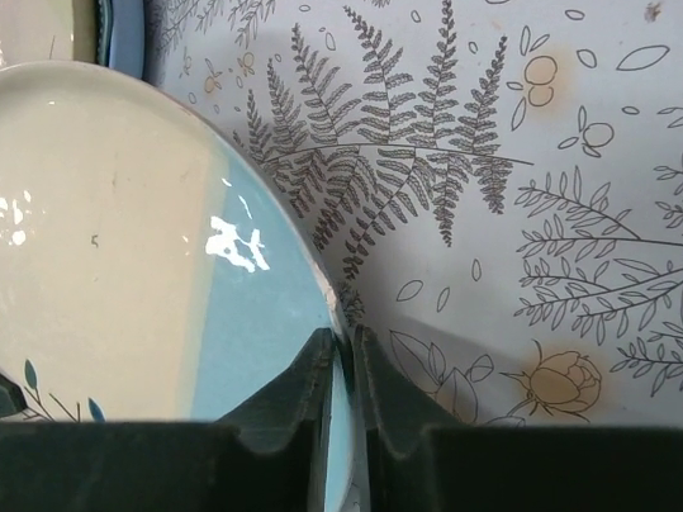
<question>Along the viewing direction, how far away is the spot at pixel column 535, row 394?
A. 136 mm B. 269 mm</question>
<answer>A. 136 mm</answer>
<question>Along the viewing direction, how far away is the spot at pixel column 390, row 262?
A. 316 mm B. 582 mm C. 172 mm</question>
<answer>C. 172 mm</answer>
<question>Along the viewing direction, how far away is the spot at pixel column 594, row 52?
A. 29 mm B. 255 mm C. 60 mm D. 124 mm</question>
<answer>D. 124 mm</answer>
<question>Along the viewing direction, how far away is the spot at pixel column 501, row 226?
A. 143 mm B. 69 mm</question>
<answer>A. 143 mm</answer>
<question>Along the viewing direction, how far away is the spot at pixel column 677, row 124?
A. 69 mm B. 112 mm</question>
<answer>B. 112 mm</answer>
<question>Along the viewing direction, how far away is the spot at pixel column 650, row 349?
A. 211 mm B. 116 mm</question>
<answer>B. 116 mm</answer>
